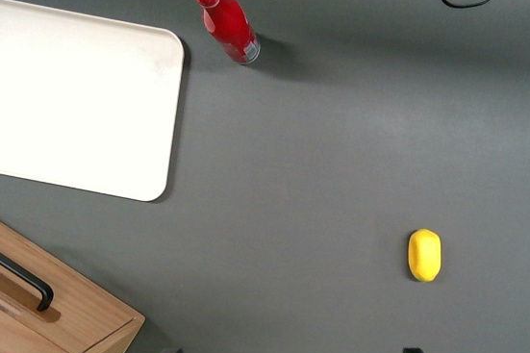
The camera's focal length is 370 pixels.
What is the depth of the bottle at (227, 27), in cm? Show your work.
Physical span: about 4.8 cm
Edge pixels: (212, 35), (245, 18)
Span in the image = sqrt((245 - 212)^2 + (35 - 18)^2) = 37 px
Depth = focal length * physical span / span in the image = 370 * 4.8 / 37 = 48.0 cm
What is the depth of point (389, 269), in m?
0.600
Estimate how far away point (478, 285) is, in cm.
60.0
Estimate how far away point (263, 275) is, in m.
0.605
